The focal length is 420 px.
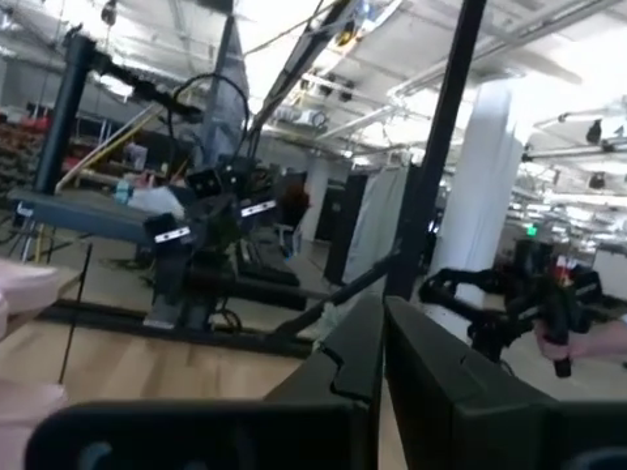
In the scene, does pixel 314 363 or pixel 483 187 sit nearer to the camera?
pixel 314 363

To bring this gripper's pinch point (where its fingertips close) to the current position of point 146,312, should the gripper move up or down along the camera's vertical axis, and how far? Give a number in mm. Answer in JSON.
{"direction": "down", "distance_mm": 98}

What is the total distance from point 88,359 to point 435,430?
51.3cm

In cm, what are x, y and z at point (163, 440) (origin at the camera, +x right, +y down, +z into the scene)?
(-1.2, 1.7, 3.6)

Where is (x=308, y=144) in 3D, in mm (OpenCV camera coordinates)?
(-39, -927, 4362)

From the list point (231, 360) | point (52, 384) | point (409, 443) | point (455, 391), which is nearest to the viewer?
point (455, 391)

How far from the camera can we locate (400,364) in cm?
8.2

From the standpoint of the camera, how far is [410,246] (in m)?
0.746

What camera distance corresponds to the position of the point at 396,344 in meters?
0.084

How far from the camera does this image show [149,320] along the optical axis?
63.2 centimetres

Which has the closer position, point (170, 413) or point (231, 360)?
point (170, 413)

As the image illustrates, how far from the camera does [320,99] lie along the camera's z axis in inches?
167.93

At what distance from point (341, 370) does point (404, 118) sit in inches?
172.64

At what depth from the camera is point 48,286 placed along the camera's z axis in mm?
354

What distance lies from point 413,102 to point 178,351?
13.374 ft

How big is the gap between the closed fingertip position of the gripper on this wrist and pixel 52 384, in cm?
43.2

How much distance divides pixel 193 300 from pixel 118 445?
2.283 ft

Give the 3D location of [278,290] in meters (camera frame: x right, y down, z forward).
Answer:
(-0.074, 0.122, 0.932)

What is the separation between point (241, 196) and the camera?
58.8cm

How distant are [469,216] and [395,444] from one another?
10.527 ft

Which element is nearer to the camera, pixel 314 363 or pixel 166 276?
pixel 314 363

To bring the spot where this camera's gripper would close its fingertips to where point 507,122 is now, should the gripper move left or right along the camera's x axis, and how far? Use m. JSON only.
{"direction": "right", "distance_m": 1.556}

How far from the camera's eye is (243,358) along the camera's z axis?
0.602 metres

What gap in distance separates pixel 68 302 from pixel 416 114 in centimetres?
402.6

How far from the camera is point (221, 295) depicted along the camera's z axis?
28.73 inches

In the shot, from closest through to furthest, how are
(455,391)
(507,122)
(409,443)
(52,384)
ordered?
(455,391) < (409,443) < (52,384) < (507,122)

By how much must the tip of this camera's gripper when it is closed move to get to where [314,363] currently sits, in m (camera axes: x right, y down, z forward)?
(-0.018, 0.001, -0.039)
